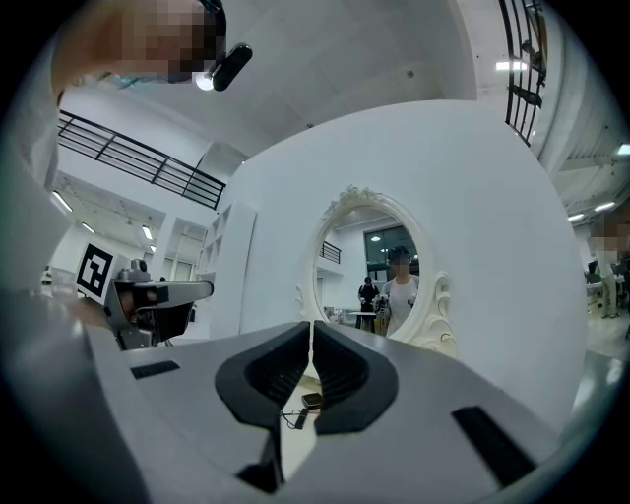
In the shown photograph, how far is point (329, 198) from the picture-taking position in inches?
30.99

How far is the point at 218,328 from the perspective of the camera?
91.0cm

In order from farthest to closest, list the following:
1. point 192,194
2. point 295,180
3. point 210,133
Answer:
point 210,133 > point 192,194 > point 295,180

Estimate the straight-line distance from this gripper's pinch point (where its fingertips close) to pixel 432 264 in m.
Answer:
0.47

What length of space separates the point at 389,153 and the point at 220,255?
129.1cm

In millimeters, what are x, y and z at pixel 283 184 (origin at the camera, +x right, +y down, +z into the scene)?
(-268, -540, 1174)

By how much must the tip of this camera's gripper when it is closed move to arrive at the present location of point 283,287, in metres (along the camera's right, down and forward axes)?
(-0.181, 0.177, 0.742)

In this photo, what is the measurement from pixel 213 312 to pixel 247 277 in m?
0.39

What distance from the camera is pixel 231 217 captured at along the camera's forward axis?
1.17 metres

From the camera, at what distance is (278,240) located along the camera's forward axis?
1.01 m

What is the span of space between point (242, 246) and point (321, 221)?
2.686ft

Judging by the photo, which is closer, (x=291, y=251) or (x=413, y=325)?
(x=413, y=325)

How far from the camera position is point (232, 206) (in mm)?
1186

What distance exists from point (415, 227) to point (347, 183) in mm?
422

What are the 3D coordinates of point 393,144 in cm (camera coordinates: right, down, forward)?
(39.1, -53.0, 61.0)

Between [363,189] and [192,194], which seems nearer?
[363,189]

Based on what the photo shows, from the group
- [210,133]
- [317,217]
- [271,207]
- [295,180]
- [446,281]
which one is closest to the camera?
[446,281]

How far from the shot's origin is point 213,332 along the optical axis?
87.5 centimetres

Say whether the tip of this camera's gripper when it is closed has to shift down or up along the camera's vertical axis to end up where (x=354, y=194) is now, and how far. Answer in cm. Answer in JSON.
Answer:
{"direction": "up", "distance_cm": 29.6}

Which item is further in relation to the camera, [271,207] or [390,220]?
[271,207]

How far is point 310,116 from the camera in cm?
337.5

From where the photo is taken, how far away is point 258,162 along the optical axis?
1921mm

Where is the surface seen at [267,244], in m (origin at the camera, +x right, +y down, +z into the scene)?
(-0.367, -0.032, 1.088)

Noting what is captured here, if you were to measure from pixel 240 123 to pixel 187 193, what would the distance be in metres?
2.80

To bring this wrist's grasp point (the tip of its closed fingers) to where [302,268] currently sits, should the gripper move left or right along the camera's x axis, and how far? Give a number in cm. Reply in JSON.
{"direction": "left", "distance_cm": 5.9}

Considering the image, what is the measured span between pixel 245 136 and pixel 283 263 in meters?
4.93

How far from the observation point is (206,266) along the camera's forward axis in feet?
4.28
